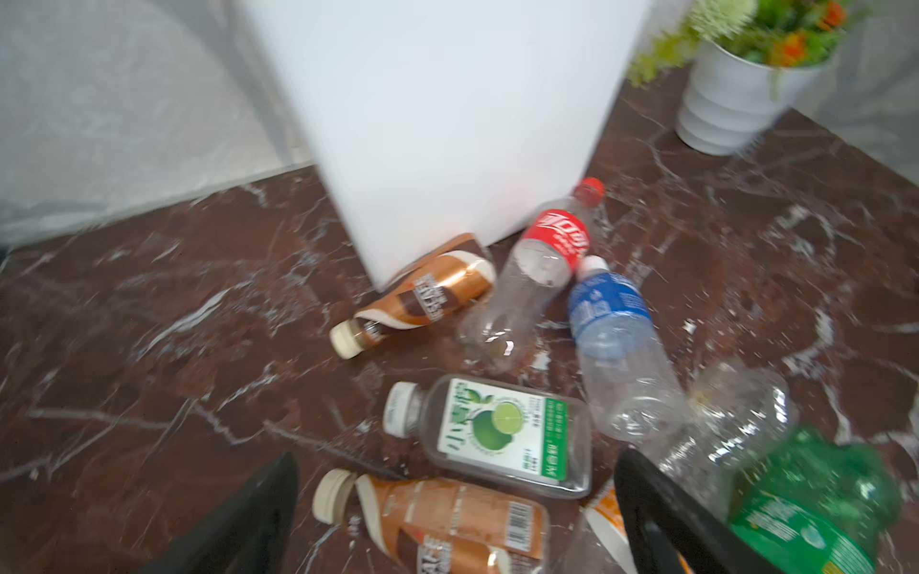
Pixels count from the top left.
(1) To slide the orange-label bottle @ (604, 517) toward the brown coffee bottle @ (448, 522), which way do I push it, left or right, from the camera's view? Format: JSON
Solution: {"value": "left"}
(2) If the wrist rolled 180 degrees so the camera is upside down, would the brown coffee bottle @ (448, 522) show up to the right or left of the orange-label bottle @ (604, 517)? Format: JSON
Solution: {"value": "right"}
